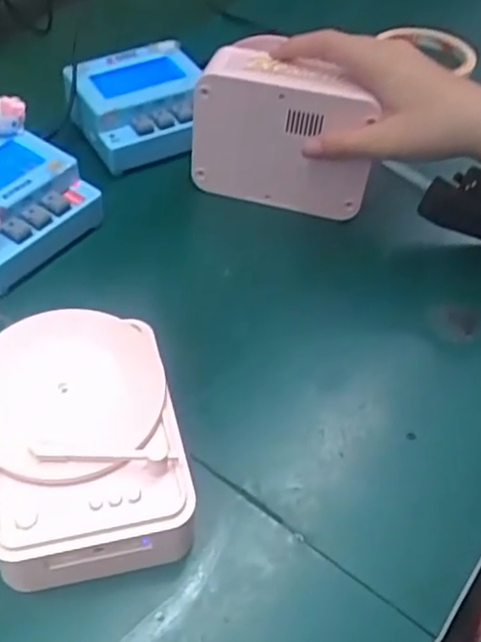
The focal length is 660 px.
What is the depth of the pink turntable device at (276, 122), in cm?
46.8
